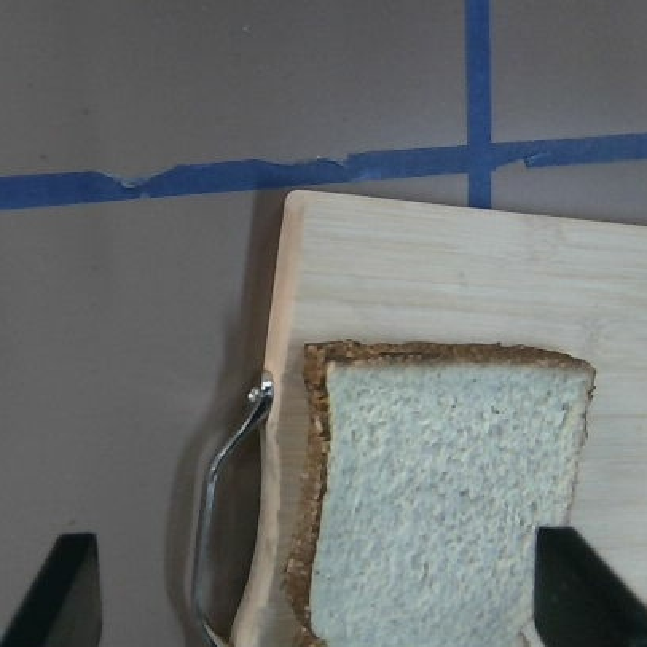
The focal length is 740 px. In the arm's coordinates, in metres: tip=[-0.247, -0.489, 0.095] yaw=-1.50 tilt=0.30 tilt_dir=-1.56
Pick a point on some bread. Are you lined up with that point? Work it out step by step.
Bread: pixel (442, 451)
Where the gripper would land: (209, 417)
Error right in the picture ≈ 0.072 m
Error up in the picture ≈ -0.012 m
Picture right, in the arm's axes = (cos(yaw), sin(yaw)) = (cos(-1.50), sin(-1.50)) = (0.071, -0.997)
Picture up, in the arm's axes = (-sin(yaw), cos(yaw)) = (0.997, 0.071)
Move = error right × picture right + error up × picture up = 0.072 × (0.071, -0.997) + (-0.012) × (0.997, 0.071) = (-0.007, -0.073) m
Goal = tip + move = (-0.247, -0.489) + (-0.007, -0.073) = (-0.254, -0.562) m
Length of the move = √((-0.007)² + (-0.073)²) = 0.073 m
Lined up (within 0.02 m)? 0.073 ≥ 0.02, so no
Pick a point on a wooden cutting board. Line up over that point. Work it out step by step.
Wooden cutting board: pixel (623, 297)
Where the gripper would land: (209, 417)
Error right in the picture ≈ 0.155 m
Error up in the picture ≈ 0.033 m
Picture right, in the arm's axes = (cos(yaw), sin(yaw)) = (cos(-1.50), sin(-1.50)) = (0.071, -0.997)
Picture up, in the arm's axes = (-sin(yaw), cos(yaw)) = (0.997, 0.071)
Move = error right × picture right + error up × picture up = 0.155 × (0.071, -0.997) + 0.033 × (0.997, 0.071) = (0.044, -0.152) m
Goal = tip + move = (-0.247, -0.489) + (0.044, -0.152) = (-0.203, -0.641) m
Length of the move = √(0.044² + (-0.152)²) = 0.158 m
Lined up before moving (within 0.02 m)? 0.158 ≥ 0.02, so no
